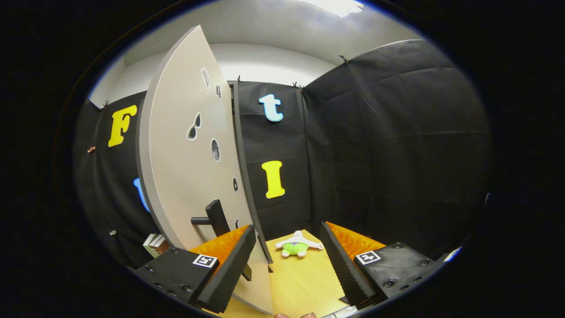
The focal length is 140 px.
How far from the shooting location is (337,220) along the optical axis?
1102 mm

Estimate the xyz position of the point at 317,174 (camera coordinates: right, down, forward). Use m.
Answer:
(0.284, 0.103, 1.292)

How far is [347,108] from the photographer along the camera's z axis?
33.09 inches

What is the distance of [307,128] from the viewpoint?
1.310 meters

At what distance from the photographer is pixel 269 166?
3.810 ft

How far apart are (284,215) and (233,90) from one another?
116.8 cm

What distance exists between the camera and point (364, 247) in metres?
0.078

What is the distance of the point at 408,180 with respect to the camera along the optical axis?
1.740 feet

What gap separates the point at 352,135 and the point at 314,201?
764 millimetres

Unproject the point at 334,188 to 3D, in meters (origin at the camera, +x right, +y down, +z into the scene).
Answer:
(0.394, 0.224, 1.118)

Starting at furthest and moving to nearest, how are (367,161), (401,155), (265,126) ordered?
(265,126) → (367,161) → (401,155)

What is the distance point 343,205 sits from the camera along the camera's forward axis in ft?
3.379

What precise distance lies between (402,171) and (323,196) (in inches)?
30.43

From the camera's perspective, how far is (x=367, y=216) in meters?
0.806

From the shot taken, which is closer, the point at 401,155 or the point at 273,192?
the point at 401,155

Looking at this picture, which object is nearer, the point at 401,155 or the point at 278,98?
the point at 401,155

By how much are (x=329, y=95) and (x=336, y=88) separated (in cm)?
10.0
